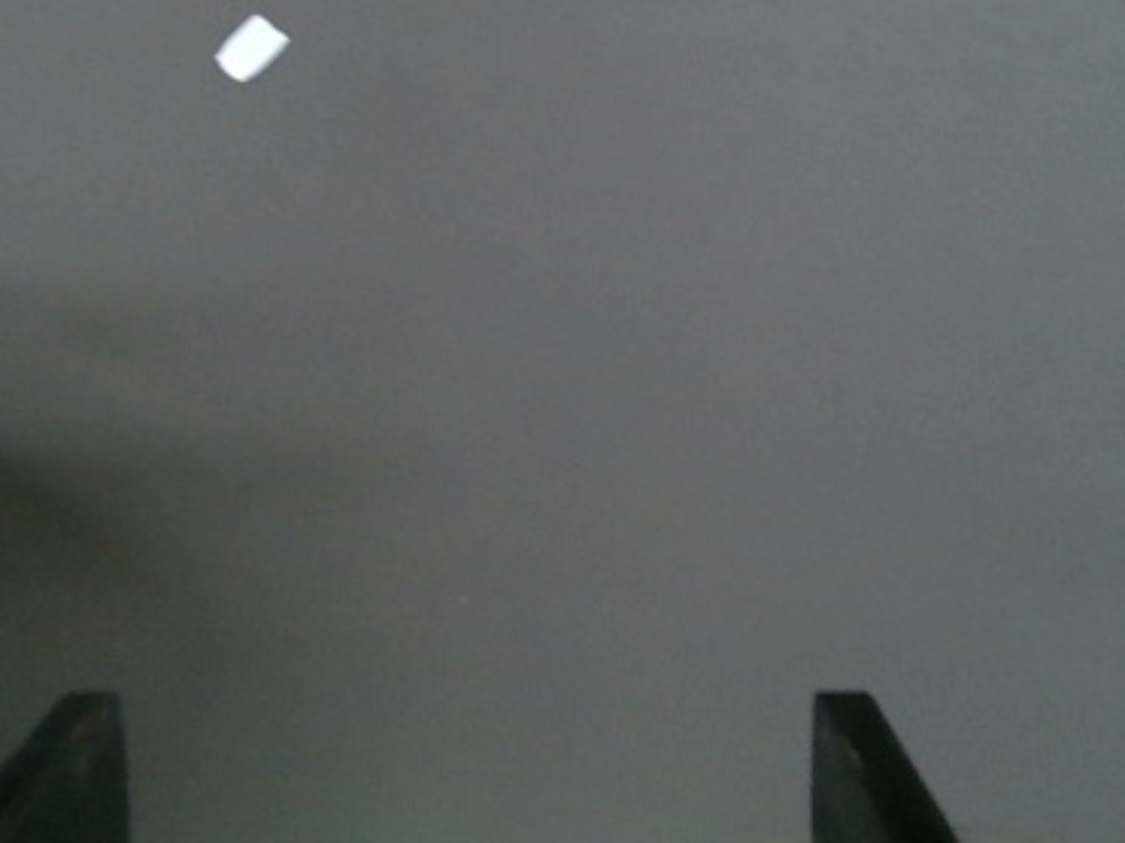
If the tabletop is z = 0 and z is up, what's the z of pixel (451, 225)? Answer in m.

0.000 m

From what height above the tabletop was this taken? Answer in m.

0.546 m

